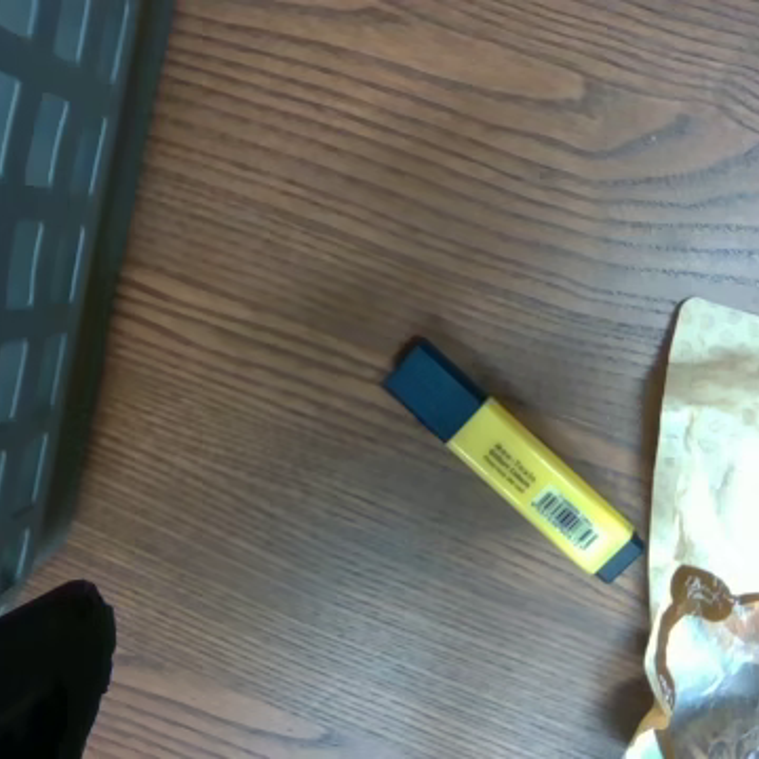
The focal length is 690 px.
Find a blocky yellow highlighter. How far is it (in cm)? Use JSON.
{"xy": [441, 397], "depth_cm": 25.1}
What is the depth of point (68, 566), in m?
0.29
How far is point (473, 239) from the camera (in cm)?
25.9
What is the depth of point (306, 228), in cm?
26.4
